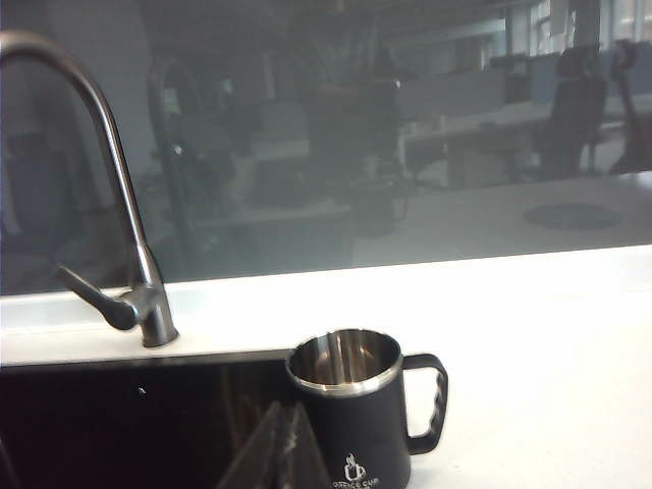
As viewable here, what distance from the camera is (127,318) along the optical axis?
0.56m

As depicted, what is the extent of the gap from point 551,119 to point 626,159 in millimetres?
109

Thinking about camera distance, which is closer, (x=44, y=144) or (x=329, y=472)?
(x=329, y=472)

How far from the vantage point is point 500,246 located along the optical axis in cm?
63.9

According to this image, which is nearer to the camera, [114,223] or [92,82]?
[92,82]

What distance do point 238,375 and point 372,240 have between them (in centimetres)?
25.5

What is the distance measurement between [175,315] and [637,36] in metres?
0.71

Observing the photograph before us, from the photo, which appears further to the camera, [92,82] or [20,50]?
[92,82]

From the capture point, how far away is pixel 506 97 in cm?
58.1

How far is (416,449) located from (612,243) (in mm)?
441

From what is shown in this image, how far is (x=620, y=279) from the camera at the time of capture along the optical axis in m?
0.61

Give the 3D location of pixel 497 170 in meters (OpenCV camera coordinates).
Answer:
(0.217, -0.095, 0.609)

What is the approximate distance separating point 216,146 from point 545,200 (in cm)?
44.7

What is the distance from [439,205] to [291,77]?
25.8 cm

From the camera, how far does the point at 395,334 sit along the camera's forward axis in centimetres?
57.7

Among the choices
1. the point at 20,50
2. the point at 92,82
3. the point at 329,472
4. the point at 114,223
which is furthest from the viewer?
the point at 114,223

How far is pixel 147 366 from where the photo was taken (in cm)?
56.0

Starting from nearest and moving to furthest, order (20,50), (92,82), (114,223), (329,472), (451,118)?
(329,472)
(20,50)
(92,82)
(451,118)
(114,223)

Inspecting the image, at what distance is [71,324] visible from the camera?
2.351ft

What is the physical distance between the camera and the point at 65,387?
1.870 feet

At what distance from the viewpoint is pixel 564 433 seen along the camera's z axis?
0.38 meters

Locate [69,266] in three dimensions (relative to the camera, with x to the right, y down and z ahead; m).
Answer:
(-0.394, 0.035, 0.701)

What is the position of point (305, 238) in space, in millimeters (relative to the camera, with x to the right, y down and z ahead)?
(-38, -6, 664)
